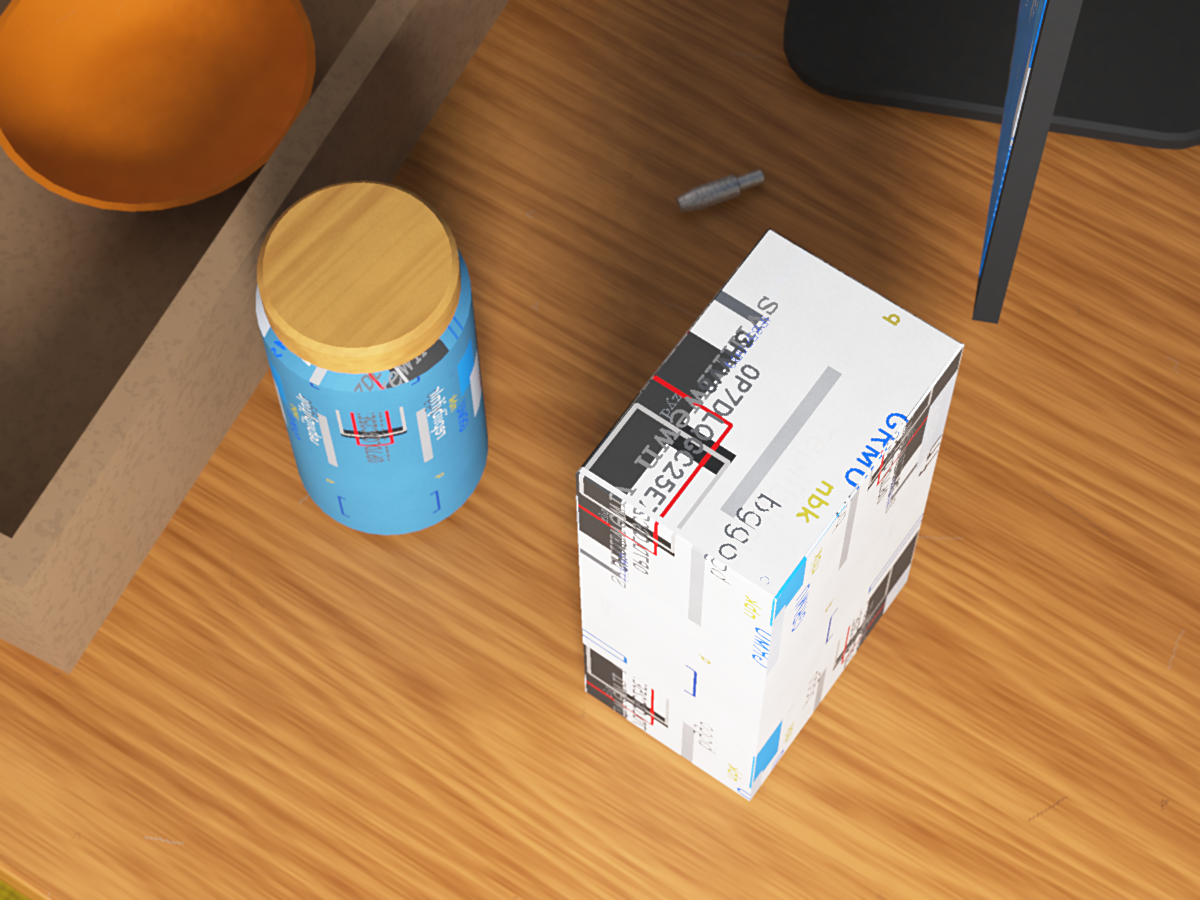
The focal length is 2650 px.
Taking depth into account, the surface at (760, 581) and the jar at (374, 355) are 15.0 cm apart.
In this photo, of the plug at (718, 191) and the box at (758, 508), the more distant one is the plug.
Looking through the camera, the jar at (374, 355) is about 79.5 cm away.
The bowl at (150, 94) appears at a camera distance of 98.4 cm.
